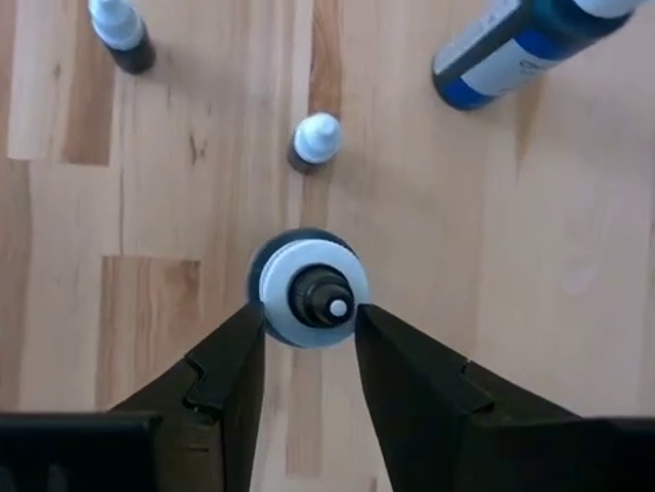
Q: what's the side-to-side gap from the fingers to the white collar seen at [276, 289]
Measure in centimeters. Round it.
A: 1 left
